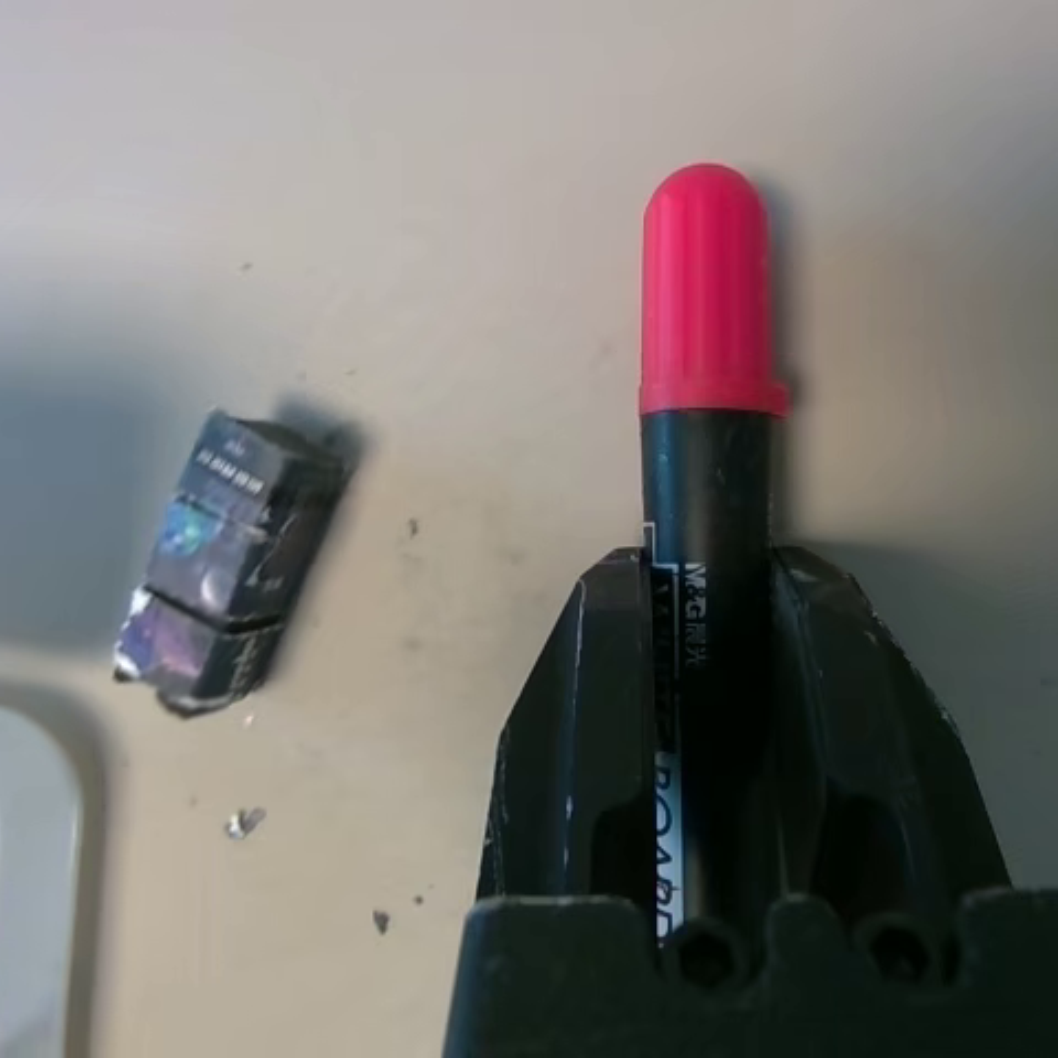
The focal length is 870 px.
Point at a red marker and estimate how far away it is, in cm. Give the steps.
Position in the image: (708, 287)
Edge pixels: (649, 555), (770, 555)
Size in the image = 770 − 649 = 121 px
Physical size ≈ 1.6 cm
Depth = focal length × physical size ÷ size in the image = 870 × 1.6 ÷ 121 = 11.5 cm
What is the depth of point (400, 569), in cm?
13.2
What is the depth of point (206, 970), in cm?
13.9
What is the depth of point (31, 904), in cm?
13.6
